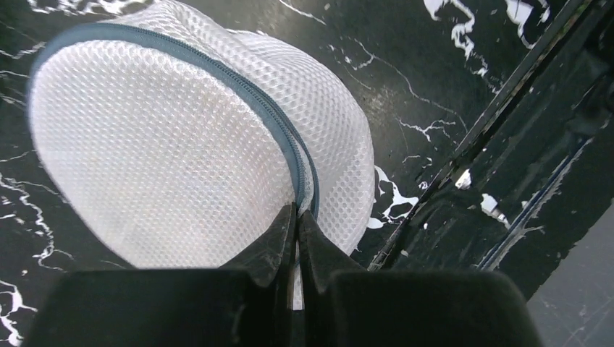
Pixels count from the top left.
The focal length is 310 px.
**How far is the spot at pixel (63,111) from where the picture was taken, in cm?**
14.4 cm.

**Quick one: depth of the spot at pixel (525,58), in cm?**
It's about 22.0 cm away.

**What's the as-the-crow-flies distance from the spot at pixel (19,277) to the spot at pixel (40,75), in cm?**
approx 16.5 cm

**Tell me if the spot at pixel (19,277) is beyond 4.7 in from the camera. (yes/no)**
Yes

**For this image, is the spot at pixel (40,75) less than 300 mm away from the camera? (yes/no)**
Yes

